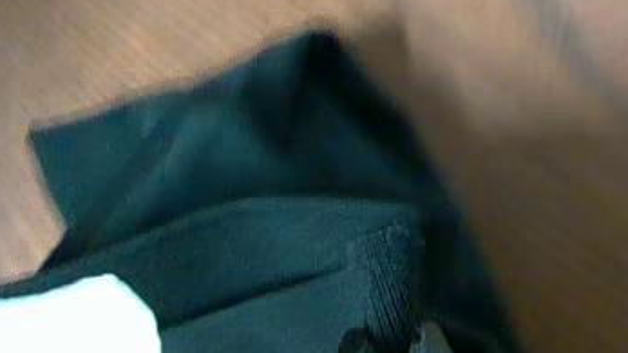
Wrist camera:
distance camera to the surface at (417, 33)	9 inches
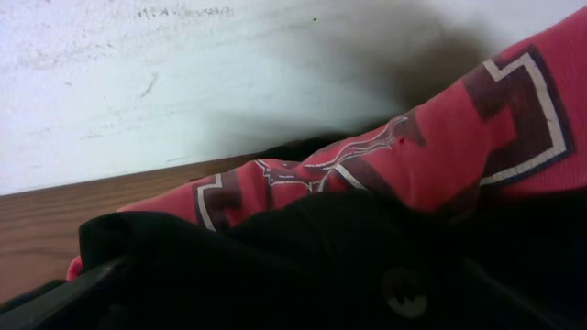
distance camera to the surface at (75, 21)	5 inches
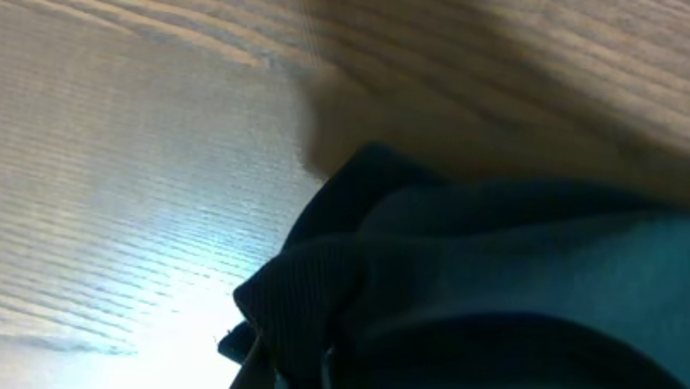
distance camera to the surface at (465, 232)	13 inches
